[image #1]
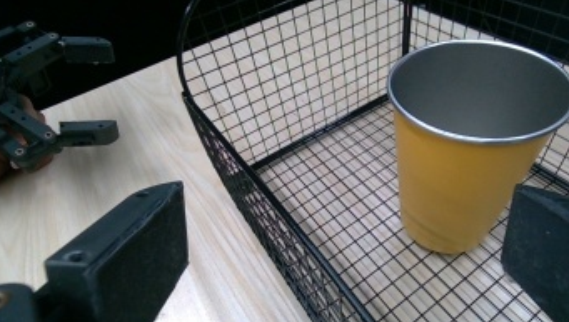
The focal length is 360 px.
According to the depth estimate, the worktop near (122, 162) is 14.5 in from the camera.
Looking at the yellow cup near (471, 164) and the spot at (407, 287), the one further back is the spot at (407, 287).
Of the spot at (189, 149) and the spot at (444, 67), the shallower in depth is the spot at (444, 67).
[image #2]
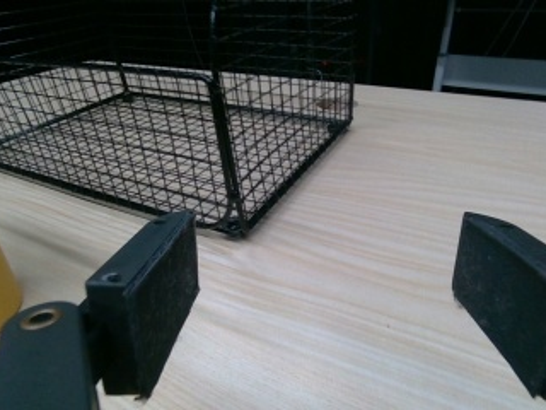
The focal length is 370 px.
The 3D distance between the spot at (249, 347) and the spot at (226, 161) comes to 3.7 in.
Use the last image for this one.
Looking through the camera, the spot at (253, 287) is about 8.0 in away.
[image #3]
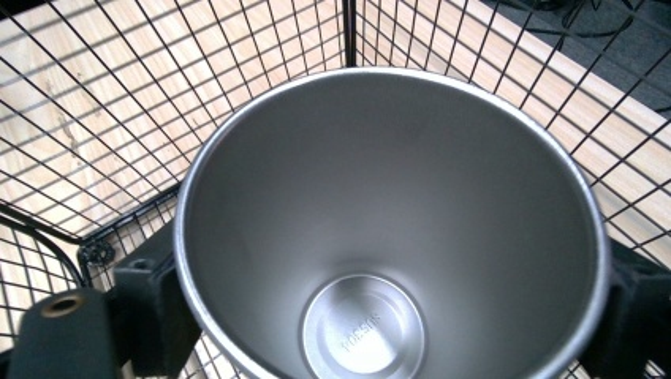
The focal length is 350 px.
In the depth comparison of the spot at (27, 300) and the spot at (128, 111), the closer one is the spot at (27, 300).
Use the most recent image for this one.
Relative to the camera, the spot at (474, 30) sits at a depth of 10.8 in.
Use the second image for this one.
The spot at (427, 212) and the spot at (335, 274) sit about 3.4 in from each other.
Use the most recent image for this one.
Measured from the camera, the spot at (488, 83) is 9.8 in away.
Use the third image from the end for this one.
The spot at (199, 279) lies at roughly 10.3 in from the camera.
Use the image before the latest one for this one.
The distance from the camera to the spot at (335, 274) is 8.1 in.
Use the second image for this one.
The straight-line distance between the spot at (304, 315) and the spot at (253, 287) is 1.3 in.
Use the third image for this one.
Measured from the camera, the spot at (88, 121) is 10.1 in away.
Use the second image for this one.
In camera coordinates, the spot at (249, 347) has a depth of 6.8 in.
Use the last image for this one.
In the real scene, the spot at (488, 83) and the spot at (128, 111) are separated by 10.6 in, point to point.
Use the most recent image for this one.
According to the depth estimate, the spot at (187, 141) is 9.5 in from the camera.
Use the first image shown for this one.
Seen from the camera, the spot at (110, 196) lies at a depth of 13.4 in.
